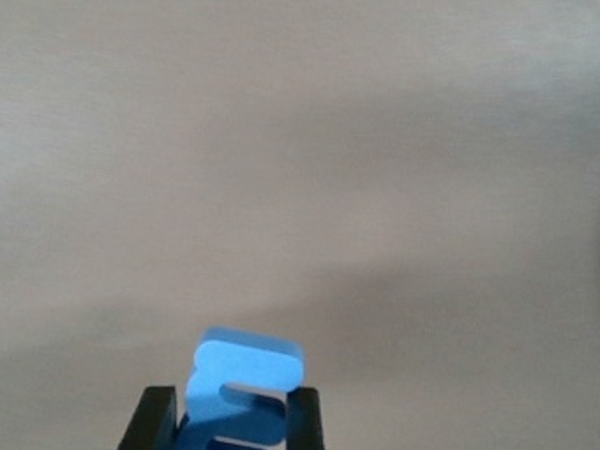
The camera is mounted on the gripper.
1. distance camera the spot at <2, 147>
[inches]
Around 8.9 inches
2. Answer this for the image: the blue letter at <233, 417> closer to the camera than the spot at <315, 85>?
Yes
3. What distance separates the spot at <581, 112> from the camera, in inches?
Around 9.6 inches
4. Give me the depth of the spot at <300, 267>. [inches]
Around 9.5 inches
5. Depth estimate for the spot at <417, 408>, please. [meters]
Around 0.251 meters
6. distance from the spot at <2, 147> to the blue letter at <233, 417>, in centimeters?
Around 13.4 centimeters
